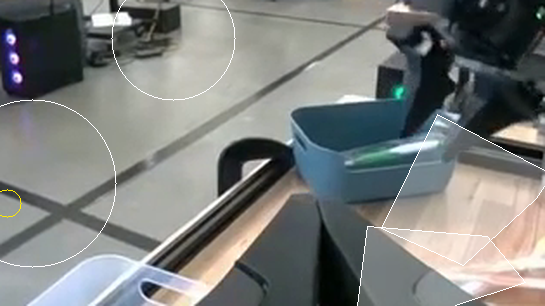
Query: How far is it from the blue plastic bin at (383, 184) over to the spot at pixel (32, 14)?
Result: approx. 10.6 ft
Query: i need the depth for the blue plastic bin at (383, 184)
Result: approx. 2.2 ft
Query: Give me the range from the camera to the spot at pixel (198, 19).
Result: approx. 16.8 ft
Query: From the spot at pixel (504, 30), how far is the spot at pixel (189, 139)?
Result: approx. 8.4 ft
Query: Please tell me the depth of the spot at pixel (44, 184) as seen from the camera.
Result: approx. 8.1 ft
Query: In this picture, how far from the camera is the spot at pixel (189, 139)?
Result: approx. 9.6 ft
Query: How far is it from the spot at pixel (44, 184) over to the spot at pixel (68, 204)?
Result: approx. 0.8 ft
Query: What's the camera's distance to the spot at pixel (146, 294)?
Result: approx. 1.6 ft
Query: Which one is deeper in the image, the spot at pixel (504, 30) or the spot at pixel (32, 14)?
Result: the spot at pixel (32, 14)
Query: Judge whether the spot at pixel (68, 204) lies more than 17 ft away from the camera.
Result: no
